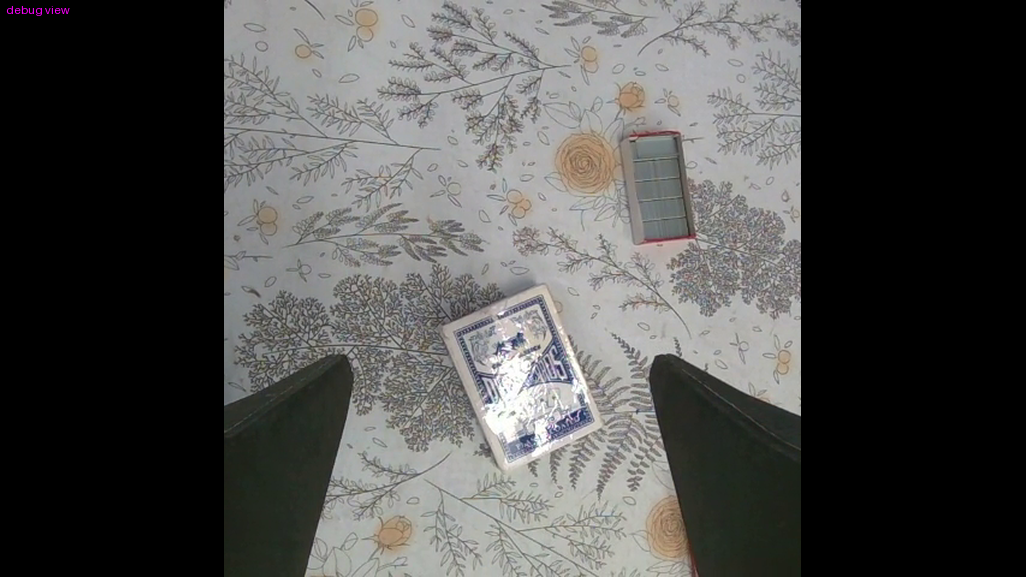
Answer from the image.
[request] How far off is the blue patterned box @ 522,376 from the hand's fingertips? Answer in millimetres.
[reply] approx. 146 millimetres
